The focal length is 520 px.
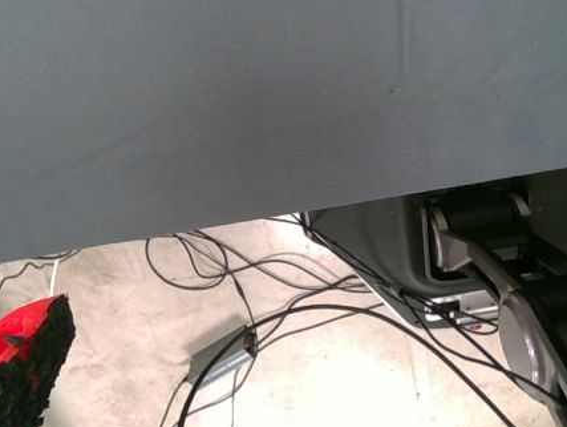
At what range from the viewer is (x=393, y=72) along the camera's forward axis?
28.5 centimetres

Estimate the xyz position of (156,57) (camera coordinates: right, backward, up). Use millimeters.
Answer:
(-68, -275, 83)

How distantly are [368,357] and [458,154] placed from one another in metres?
1.486

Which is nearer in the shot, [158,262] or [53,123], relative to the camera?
[53,123]

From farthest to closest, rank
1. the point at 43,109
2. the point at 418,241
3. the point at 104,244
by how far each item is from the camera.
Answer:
the point at 418,241, the point at 104,244, the point at 43,109

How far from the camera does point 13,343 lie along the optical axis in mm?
79

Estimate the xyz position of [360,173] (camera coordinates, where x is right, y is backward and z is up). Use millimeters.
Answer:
(47, -315, 24)

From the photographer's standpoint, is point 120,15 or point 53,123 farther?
point 53,123

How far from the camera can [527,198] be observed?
0.983m

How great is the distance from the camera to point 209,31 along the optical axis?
0.270 metres

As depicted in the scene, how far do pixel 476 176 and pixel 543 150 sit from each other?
43mm

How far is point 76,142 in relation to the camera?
297mm

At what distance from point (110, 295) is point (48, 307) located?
5.124 ft

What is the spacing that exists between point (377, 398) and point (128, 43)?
1.742 m

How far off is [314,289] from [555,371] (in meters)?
1.034

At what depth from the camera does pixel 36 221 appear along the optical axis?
32.1 centimetres

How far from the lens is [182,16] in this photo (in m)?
0.265

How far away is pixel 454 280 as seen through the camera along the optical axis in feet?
3.487

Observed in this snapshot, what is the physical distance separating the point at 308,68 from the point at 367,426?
5.982 ft

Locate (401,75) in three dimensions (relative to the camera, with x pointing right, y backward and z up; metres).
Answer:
(0.066, -0.287, 0.077)

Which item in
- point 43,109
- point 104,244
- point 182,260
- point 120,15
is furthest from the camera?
point 182,260

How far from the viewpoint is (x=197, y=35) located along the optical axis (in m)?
0.271
